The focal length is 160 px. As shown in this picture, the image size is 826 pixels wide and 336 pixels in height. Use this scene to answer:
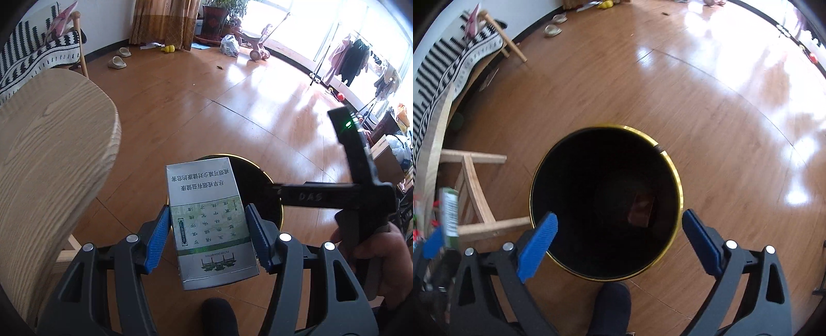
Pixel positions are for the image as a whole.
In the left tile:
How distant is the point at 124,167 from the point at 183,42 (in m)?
1.565

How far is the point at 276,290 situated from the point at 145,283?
0.512 metres

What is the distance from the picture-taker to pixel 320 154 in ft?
2.918

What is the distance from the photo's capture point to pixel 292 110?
1114 mm

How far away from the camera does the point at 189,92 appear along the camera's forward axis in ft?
3.037

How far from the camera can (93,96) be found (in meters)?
0.136

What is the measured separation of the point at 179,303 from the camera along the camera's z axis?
1.187ft

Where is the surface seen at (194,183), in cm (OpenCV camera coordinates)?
(-1.0, 1.3, 12.2)

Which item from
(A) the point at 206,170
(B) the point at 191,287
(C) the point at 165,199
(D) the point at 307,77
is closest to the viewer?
(B) the point at 191,287

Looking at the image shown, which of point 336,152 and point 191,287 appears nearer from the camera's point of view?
point 191,287

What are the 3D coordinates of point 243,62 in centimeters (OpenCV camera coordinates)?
(42.1, -122.2, 152.2)

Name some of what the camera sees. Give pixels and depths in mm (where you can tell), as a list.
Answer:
- silver-grey cigarette box (206, 207): 113 mm
- striped blanket (34, 52)
- toy trike (258, 44): 1572 mm

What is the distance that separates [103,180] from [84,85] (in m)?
0.157

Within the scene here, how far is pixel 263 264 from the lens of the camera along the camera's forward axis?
0.067m

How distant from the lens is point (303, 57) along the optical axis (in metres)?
1.996

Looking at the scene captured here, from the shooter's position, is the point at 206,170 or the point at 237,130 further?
the point at 237,130

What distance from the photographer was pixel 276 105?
3.532ft

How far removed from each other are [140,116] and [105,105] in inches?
26.96
